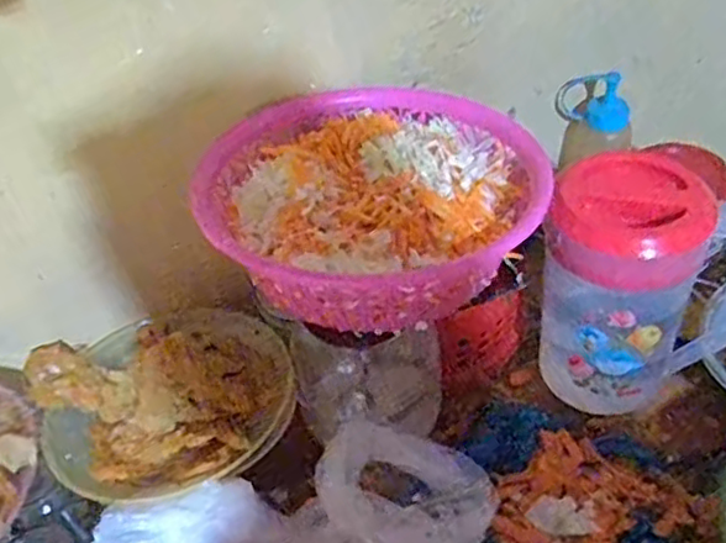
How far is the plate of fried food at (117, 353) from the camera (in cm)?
66.4
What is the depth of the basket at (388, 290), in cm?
58.3
